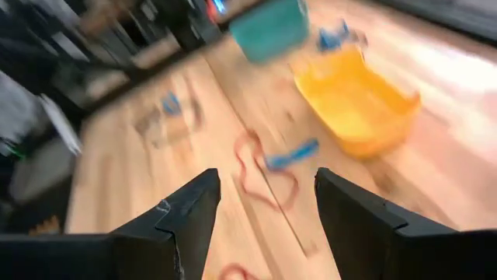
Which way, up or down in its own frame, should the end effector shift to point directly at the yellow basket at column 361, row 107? down
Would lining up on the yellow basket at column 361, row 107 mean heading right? yes
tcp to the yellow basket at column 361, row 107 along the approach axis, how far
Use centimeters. 25.8
